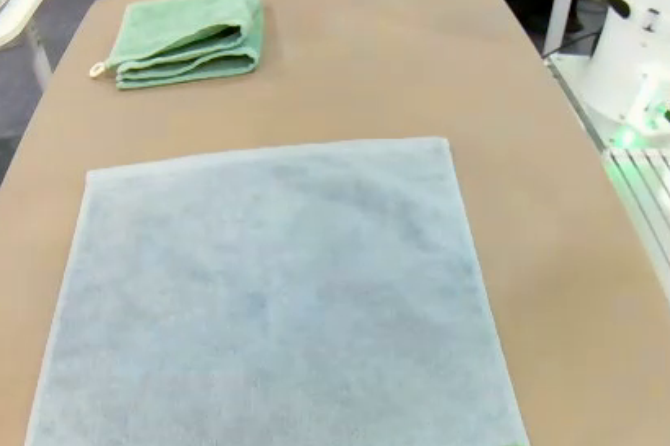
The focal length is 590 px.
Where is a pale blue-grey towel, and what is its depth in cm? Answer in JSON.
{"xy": [265, 330], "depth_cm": 42.5}
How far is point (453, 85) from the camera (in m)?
0.598
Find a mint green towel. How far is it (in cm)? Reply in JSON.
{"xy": [188, 38], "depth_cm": 60.7}
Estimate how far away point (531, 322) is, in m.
0.422
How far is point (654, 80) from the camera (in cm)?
69.4
